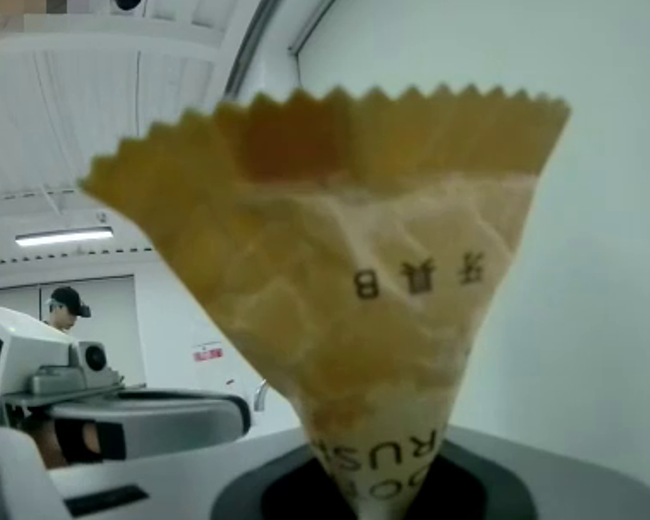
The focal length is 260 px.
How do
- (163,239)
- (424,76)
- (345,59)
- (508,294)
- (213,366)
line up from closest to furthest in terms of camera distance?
(163,239)
(508,294)
(424,76)
(345,59)
(213,366)

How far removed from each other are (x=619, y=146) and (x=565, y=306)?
27.0 cm

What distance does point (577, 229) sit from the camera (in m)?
0.278

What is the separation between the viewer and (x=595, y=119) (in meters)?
0.241

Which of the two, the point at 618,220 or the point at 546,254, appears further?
the point at 546,254

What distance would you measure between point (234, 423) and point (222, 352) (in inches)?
67.04

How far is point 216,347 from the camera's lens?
1.615 metres

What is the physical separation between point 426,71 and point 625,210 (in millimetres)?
542

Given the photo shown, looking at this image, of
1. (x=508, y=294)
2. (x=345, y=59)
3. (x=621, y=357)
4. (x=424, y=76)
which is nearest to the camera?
(x=621, y=357)

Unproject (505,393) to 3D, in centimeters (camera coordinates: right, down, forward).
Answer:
(32.8, 25.2, 36.6)

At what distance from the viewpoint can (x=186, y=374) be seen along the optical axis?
1.613m

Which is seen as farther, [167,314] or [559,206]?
[167,314]

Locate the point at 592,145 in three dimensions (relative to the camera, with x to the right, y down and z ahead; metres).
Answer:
(0.389, -0.198, 0.251)

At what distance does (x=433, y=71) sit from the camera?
0.523m

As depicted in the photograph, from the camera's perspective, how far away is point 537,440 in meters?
0.296

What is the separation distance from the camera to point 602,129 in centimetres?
23.3

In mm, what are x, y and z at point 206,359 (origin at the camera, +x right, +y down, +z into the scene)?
(-775, 605, 1588)

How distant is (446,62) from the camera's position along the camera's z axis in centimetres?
48.9

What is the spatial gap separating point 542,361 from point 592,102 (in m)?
0.449

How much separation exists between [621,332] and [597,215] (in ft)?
0.602

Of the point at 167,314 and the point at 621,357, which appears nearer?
the point at 621,357

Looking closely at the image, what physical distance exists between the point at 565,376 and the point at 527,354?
0.252 feet

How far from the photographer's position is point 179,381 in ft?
5.243
